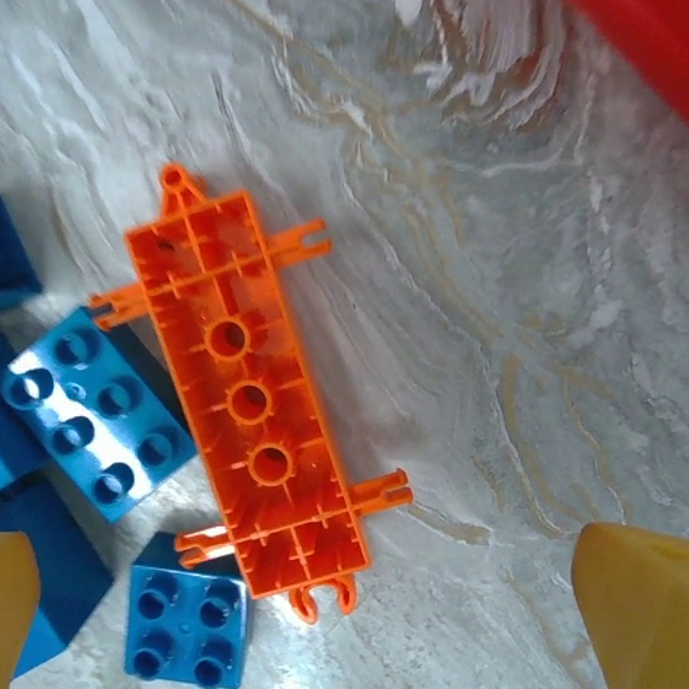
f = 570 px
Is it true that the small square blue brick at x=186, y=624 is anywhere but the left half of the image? No
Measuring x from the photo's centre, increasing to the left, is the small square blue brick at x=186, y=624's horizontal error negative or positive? Positive
